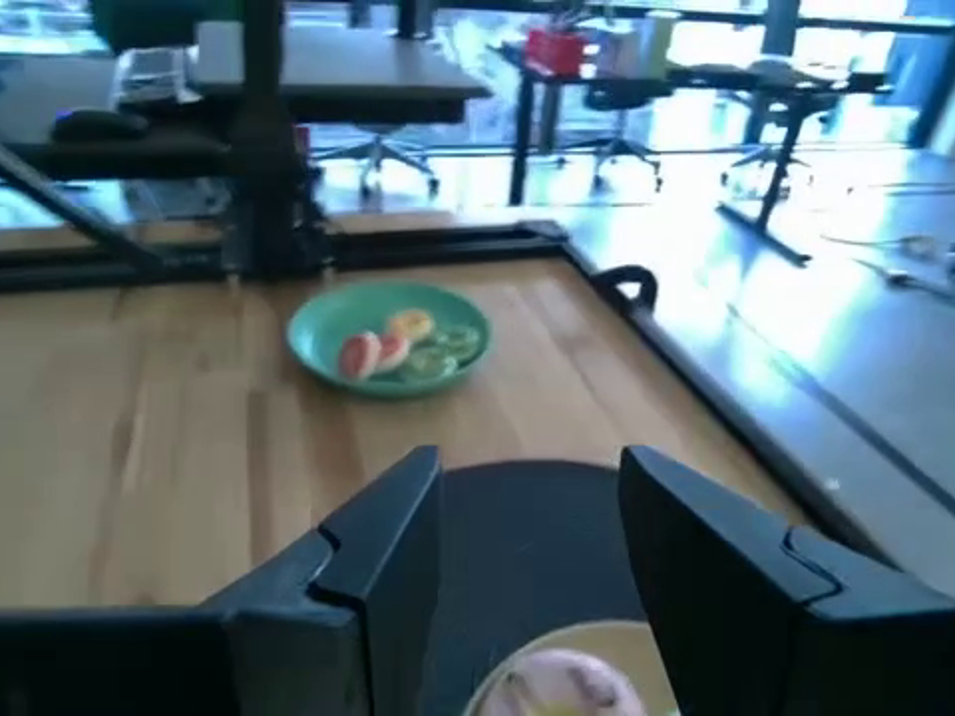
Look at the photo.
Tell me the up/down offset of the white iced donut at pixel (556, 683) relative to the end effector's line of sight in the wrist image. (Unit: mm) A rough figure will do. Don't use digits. down by two hundred nine millimetres
